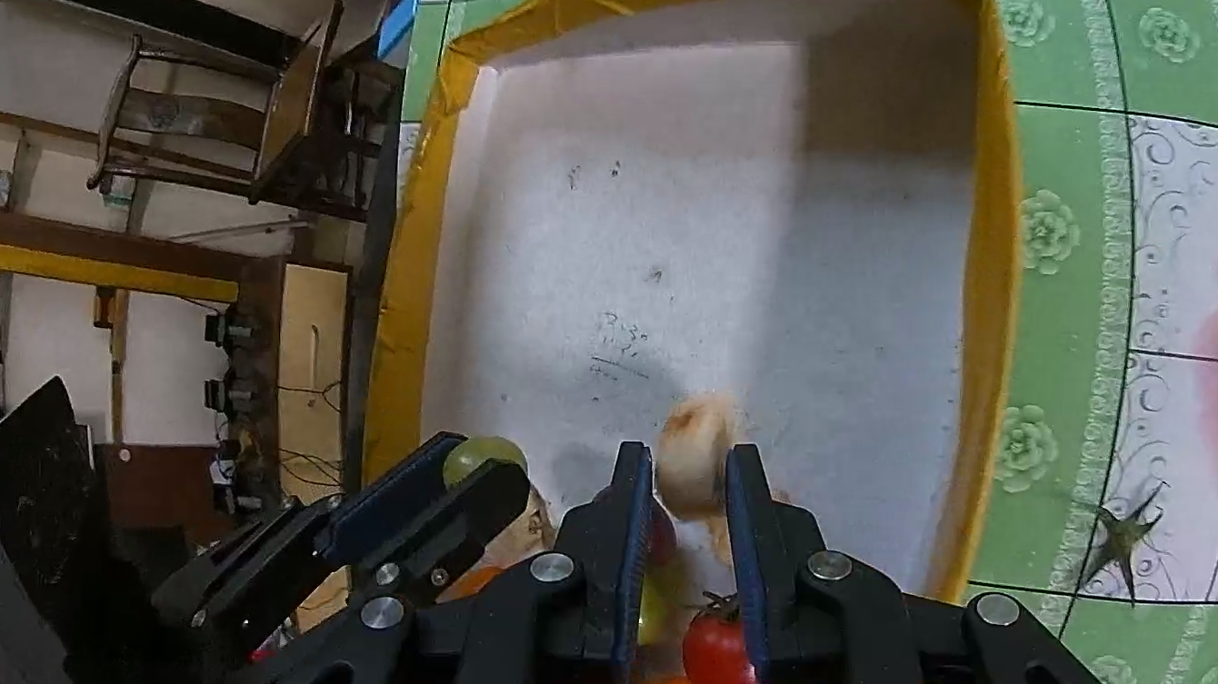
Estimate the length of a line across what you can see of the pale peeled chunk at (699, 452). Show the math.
Actual span: about 1.5 cm
Opposite edges: (657, 444), (724, 458)
Span in the image = sqrt((724 - 657)^2 + (458 - 444)^2) = 68 px
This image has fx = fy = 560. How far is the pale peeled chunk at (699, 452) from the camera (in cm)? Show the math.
Distance from the camera = focal length * actual span / span in the image = 560 * 1.5 / 68 = 12.4 cm
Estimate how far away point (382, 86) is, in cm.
146.8
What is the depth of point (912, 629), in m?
0.063
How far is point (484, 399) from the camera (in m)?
0.204
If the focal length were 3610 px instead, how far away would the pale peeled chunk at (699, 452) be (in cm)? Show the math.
Distance from the camera = focal length * actual span / span in the image = 3610 * 1.5 / 68 = 79.6 cm
